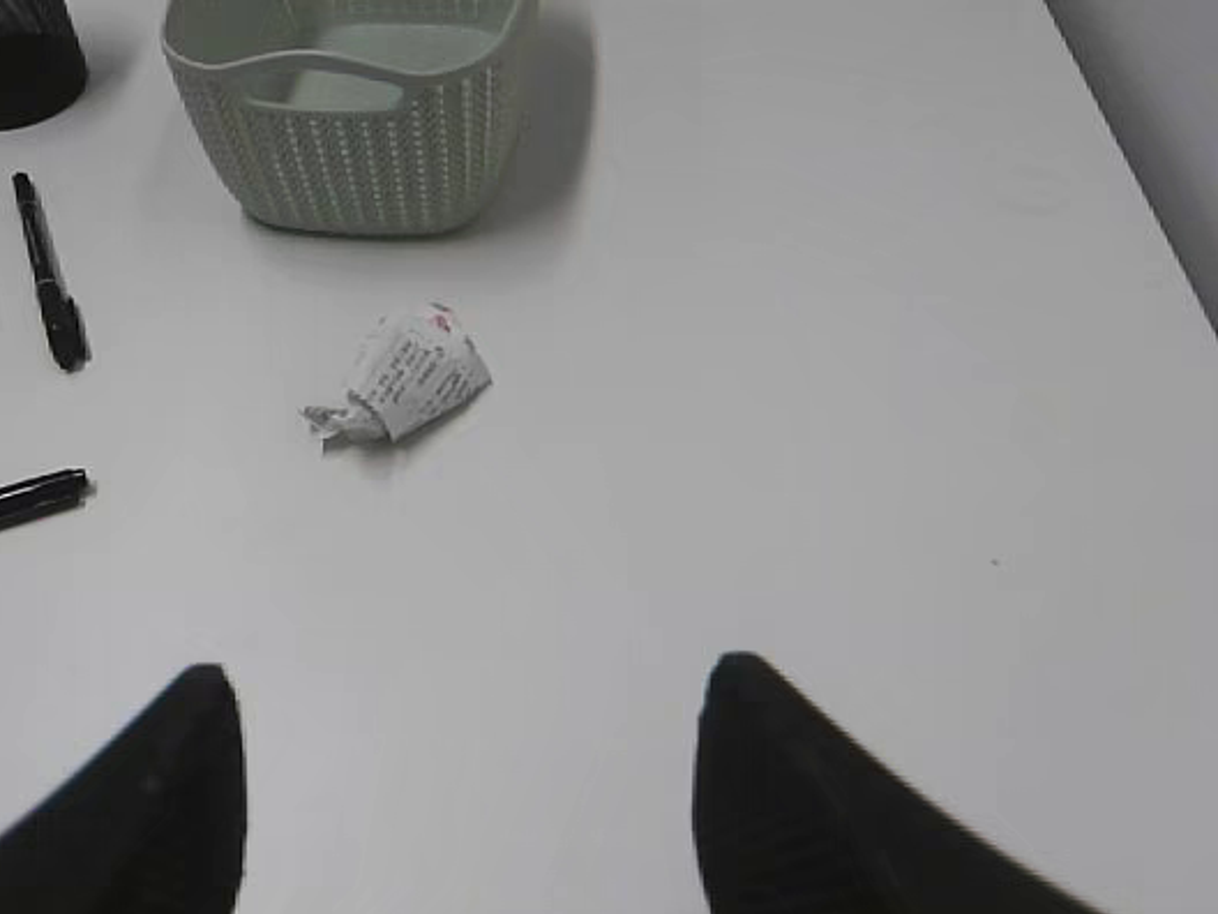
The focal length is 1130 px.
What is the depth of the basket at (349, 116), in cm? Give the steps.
Real size ~ 13.8 cm
Edge pixels: (190, 117), (520, 117)
Size in the image = 520 - 190 = 330 px
Depth = focal length * real size / size in the image = 1130 * 13.8 / 330 = 47.3 cm
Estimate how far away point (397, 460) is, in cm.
43.3
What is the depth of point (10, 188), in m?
0.551
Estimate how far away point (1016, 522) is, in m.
0.399
